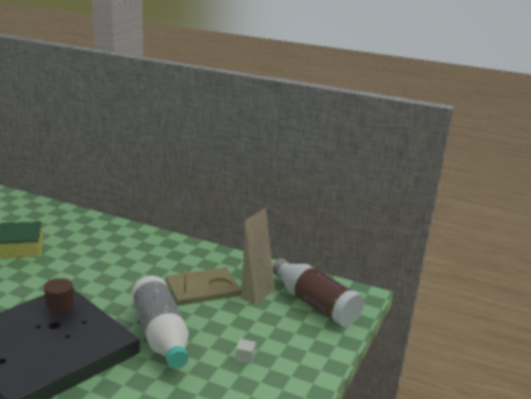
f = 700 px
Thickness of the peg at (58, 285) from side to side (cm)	4.4
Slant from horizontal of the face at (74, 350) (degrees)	0
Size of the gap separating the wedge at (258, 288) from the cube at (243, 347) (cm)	12.7
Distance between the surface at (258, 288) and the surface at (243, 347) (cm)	16.2
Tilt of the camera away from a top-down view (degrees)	65
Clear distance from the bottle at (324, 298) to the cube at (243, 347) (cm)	14.1
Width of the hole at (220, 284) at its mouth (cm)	3.9
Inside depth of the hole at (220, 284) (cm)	0.6
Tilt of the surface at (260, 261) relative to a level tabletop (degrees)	79
